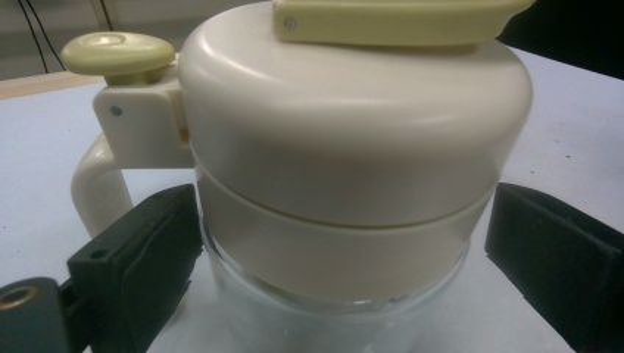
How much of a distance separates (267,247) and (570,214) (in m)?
0.060

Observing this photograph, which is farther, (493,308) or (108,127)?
(493,308)

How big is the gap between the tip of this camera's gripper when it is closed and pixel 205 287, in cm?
8.2

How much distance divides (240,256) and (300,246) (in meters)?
0.018

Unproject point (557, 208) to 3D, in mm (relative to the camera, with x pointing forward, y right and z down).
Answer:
(65, 51, 7)

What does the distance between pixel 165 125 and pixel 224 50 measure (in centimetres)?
2.3

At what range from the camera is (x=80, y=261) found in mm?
57

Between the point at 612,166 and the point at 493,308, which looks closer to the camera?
the point at 493,308

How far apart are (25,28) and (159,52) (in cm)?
139.1

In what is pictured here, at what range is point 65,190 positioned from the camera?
187 millimetres

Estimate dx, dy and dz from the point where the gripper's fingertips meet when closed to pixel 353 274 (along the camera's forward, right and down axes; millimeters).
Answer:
(-53, -3, 12)

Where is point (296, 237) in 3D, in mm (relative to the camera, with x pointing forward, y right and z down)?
(56, -2, 11)

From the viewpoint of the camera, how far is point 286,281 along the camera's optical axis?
0.065 meters

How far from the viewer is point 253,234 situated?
0.197 feet

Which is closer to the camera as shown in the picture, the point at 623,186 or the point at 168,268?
the point at 168,268

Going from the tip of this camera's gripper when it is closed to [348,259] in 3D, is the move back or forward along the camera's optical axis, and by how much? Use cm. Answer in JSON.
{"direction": "back", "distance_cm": 5.6}

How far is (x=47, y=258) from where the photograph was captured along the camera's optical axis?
153 millimetres

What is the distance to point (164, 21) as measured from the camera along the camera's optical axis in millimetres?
1303

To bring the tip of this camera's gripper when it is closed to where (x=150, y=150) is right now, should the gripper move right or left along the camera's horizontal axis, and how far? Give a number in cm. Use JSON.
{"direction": "left", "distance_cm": 4.8}

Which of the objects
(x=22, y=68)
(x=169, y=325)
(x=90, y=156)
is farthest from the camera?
(x=22, y=68)

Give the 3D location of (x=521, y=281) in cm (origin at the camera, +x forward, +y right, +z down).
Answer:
(7.0, 4.7, 2.3)

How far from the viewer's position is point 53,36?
1.094 m

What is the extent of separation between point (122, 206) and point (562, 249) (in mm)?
101

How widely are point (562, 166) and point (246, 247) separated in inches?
10.44

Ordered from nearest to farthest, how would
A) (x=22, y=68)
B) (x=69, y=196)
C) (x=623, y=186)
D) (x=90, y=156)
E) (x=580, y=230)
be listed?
(x=580, y=230)
(x=90, y=156)
(x=69, y=196)
(x=623, y=186)
(x=22, y=68)

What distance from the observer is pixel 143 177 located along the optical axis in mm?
200

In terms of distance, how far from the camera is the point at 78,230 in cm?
16.6
